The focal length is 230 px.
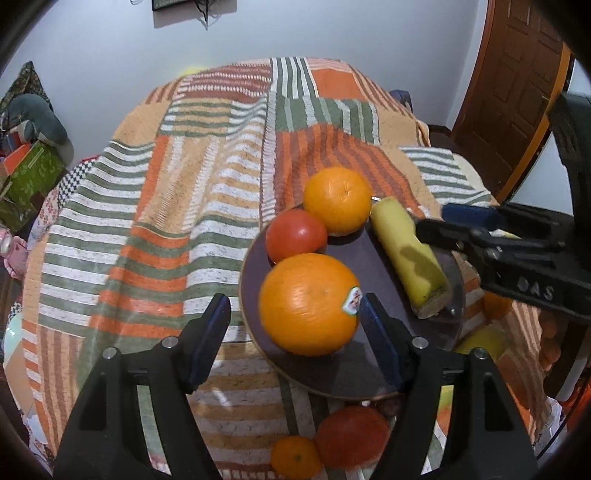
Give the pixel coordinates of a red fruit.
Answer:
[351, 436]

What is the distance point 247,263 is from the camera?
184 mm

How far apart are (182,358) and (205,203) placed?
0.180m

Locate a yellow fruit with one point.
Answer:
[480, 342]

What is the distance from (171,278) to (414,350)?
20.2cm

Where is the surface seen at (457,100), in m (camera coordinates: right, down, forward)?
(1.450, -1.237, 1.374)

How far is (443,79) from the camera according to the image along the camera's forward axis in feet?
3.973

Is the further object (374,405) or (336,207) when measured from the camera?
(336,207)

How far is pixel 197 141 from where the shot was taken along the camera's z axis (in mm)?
309

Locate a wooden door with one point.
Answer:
(513, 85)

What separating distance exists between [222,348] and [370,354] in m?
0.109

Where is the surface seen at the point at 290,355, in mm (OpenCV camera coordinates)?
(-4, 81, 142)

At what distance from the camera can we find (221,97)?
347 mm

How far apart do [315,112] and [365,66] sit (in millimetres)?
1188

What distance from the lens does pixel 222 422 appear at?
4.43 inches

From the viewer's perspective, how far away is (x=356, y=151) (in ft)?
1.011

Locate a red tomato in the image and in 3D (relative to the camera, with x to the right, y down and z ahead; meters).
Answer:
[296,235], at (0.000, -0.002, 0.166)

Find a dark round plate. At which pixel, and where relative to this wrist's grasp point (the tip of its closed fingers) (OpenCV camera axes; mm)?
[347, 373], offset (35, 58, 3)

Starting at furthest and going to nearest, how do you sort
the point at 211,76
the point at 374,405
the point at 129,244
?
the point at 211,76 → the point at 129,244 → the point at 374,405

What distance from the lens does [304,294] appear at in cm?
11.9

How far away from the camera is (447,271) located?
0.173 m

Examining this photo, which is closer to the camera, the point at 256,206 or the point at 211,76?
the point at 256,206
